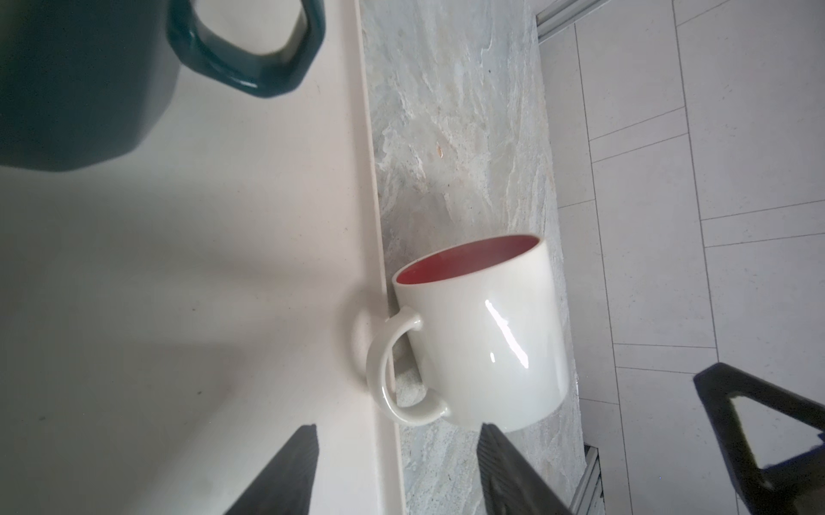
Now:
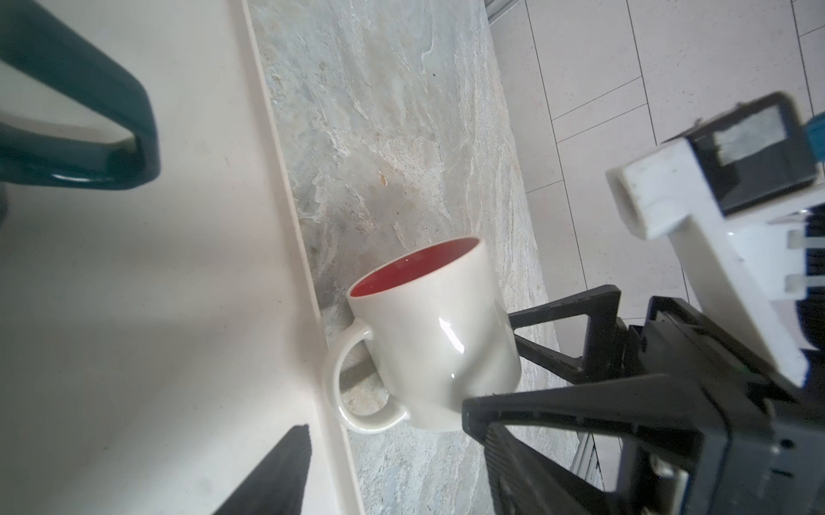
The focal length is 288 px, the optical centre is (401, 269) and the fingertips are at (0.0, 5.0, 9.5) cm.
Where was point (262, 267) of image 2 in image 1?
[335, 192]
